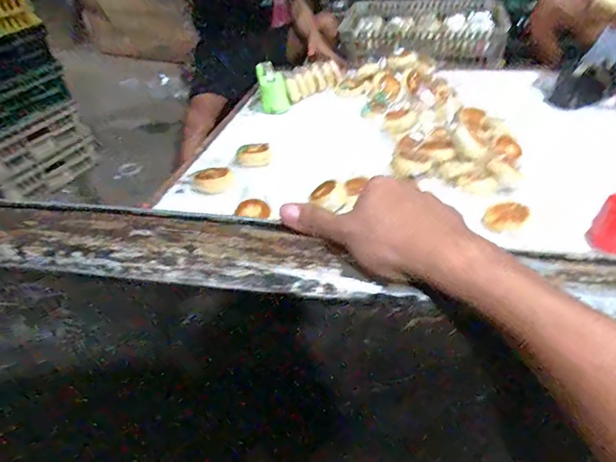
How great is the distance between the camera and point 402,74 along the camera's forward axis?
1.505 meters

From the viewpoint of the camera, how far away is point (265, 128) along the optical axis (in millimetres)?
1717

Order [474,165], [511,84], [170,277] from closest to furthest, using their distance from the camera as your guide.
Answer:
[170,277] < [474,165] < [511,84]

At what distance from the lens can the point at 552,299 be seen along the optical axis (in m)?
0.206

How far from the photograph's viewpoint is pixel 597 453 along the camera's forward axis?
0.632 ft

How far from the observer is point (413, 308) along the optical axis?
269mm

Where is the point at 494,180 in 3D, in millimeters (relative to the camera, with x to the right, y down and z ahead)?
(440, -119, 1018)

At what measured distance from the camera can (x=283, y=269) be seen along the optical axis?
0.275 metres

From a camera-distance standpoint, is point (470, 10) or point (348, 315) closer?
point (348, 315)

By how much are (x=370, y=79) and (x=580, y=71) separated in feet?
2.306

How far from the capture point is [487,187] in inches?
40.39

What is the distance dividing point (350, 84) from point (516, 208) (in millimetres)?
930

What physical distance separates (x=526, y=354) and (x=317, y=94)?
166.0 centimetres

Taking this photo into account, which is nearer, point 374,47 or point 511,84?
point 511,84

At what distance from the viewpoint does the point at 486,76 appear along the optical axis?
5.458 ft

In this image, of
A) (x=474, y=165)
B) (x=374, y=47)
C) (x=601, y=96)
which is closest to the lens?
(x=474, y=165)

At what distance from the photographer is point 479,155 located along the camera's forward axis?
3.610ft

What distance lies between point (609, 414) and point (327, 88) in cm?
168.7

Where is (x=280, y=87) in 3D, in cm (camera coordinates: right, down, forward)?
(-10.2, -54.9, 169.9)

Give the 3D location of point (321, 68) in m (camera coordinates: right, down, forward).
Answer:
(0.052, -0.614, 1.673)

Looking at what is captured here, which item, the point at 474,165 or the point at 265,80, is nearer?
the point at 474,165

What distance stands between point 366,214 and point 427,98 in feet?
4.263

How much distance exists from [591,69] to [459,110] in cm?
46.5
